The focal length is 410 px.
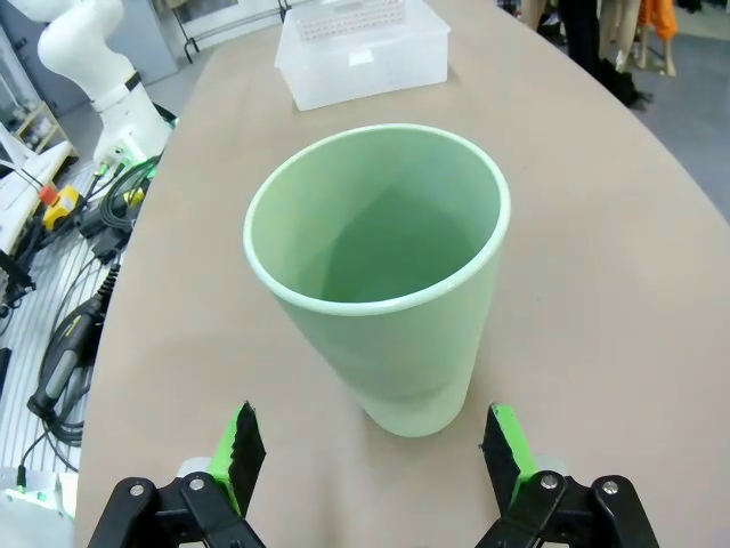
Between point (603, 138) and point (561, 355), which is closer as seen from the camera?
point (561, 355)

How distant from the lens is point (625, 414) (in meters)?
0.217

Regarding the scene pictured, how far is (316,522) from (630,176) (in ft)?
1.262

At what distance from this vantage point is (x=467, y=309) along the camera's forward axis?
0.121 metres

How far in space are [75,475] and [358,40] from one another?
2.558 feet

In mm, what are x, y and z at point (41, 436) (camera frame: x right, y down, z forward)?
(-440, 196, 412)

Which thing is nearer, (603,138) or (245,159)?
(603,138)

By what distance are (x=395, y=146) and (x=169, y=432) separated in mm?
249

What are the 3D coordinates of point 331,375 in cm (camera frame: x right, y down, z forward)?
(-2.4, 5.6, 27.3)

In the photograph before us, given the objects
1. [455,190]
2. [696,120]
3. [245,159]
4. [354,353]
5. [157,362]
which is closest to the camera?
[354,353]

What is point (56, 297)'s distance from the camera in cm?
60.5

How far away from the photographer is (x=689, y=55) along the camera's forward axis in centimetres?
201.5

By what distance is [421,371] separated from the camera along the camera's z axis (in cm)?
14.3

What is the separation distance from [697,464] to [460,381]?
18.0 cm

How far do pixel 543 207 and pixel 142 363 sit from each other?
0.361 m

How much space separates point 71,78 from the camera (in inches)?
21.78

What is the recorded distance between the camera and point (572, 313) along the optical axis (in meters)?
0.264

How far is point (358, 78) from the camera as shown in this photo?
0.452m

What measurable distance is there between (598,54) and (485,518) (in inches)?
81.43

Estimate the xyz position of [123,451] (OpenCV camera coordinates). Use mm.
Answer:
(-186, 122, 263)

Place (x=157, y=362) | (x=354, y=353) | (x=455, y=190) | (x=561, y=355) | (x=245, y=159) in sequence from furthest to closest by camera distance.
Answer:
(x=245, y=159)
(x=157, y=362)
(x=561, y=355)
(x=455, y=190)
(x=354, y=353)

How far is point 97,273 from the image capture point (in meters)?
0.612

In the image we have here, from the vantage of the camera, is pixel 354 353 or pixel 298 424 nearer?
pixel 354 353
